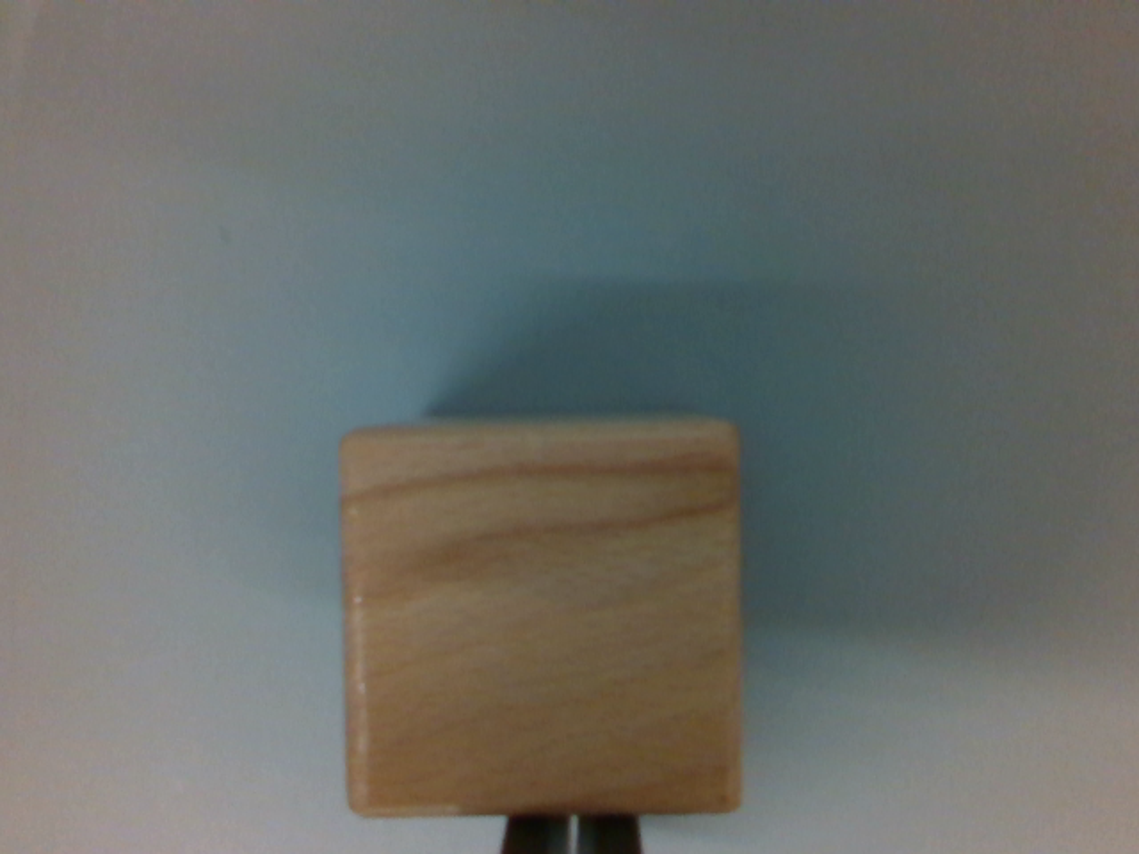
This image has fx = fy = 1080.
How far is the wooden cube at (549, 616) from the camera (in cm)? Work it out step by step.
Physical span ≈ 4.2 cm
Endpoints: (346, 620), (739, 614)
Apparent span = √((739 − 346)² + (620 − 614)²) = 393 px
Depth = focal length × physical span / apparent span = 1080 × 4.2 / 393 = 11.5 cm
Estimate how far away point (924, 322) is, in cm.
15.8
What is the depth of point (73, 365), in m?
0.163
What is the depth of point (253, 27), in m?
0.159
